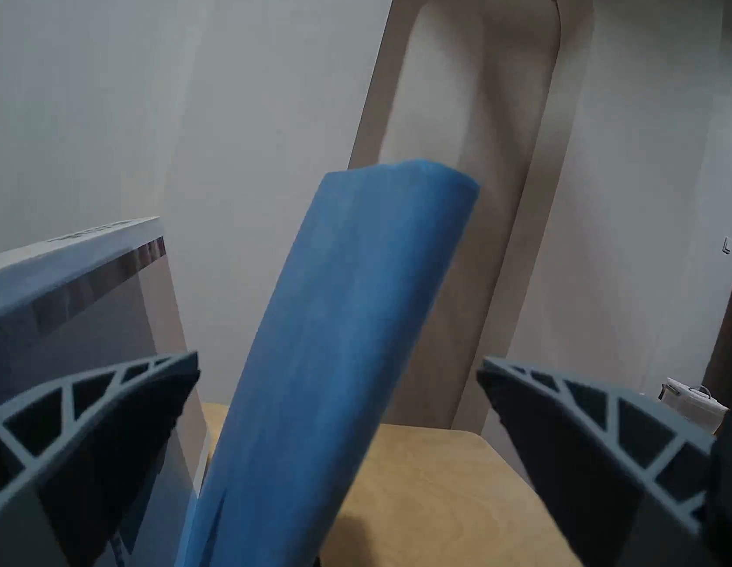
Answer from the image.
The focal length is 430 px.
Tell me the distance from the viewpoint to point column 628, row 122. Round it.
156 cm

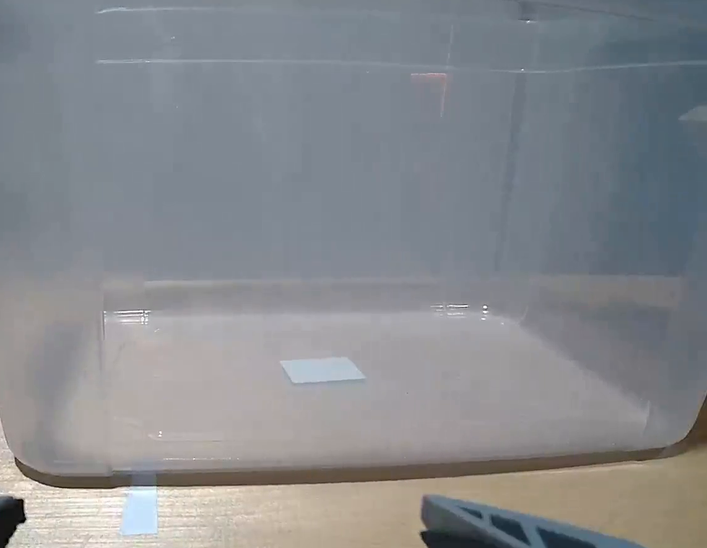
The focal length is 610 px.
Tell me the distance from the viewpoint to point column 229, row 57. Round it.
20 cm

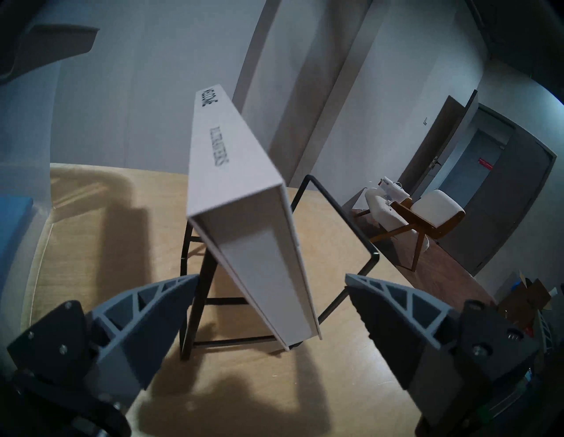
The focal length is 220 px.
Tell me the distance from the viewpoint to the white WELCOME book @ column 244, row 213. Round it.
7 cm

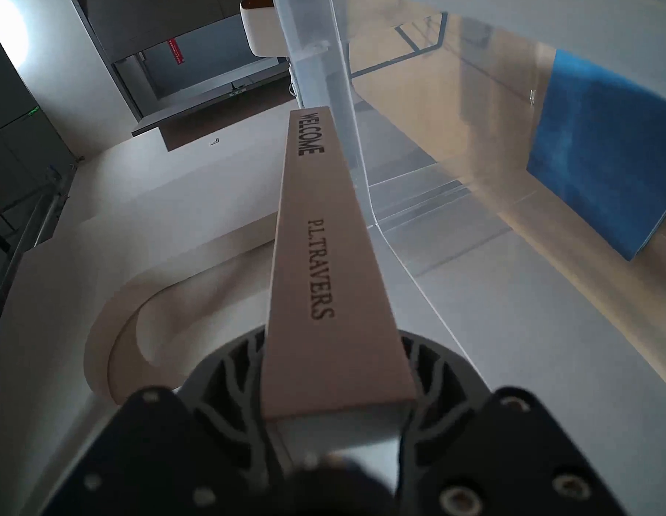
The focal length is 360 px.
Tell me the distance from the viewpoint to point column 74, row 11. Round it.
278 cm

